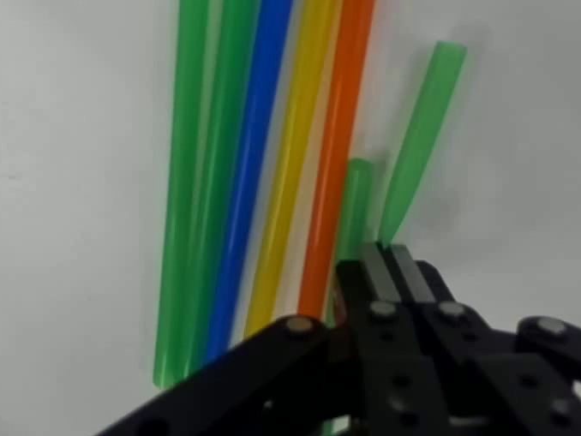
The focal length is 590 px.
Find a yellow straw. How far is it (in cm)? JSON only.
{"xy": [320, 17], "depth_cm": 14.4}
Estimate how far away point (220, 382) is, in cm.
10.3
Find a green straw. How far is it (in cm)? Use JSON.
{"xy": [449, 56], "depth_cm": 14.2}
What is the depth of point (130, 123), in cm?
17.0
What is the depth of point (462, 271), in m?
0.172
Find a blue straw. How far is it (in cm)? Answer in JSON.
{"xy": [273, 41], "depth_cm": 14.8}
